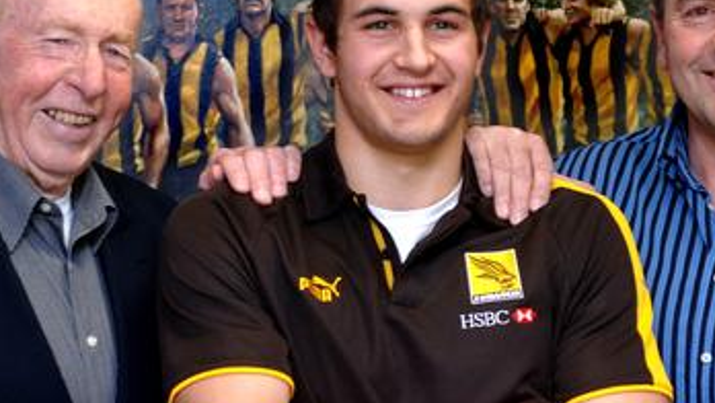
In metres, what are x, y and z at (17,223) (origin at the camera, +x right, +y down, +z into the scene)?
(-0.43, 0.03, 1.93)

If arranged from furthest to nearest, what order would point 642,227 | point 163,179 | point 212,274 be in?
point 163,179
point 642,227
point 212,274

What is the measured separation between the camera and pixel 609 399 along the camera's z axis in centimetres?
175

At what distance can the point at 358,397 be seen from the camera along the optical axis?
67.9 inches

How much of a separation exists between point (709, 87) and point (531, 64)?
4.32 ft

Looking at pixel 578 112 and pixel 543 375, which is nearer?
pixel 543 375

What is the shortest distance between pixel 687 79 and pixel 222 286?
74 cm

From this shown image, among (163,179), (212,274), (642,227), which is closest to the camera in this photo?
(212,274)

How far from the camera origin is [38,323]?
1863 millimetres

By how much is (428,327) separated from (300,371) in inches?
6.1

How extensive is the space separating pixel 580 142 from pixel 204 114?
828 mm

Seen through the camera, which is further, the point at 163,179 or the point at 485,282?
the point at 163,179

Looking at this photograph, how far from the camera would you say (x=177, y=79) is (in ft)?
11.1

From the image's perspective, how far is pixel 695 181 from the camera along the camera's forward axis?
82.7 inches

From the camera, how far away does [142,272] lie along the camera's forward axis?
2004 mm

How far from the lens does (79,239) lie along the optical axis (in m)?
1.99

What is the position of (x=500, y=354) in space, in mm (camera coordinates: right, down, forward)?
(165, 177, 1754)

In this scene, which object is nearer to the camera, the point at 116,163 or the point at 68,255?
the point at 68,255

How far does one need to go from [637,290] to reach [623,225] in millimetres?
97

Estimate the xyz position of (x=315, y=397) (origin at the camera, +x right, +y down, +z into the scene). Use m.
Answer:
(-0.05, 0.23, 1.75)

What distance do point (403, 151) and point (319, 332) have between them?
0.84ft

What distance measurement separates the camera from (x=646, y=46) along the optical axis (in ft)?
11.0

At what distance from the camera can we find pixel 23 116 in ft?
6.40
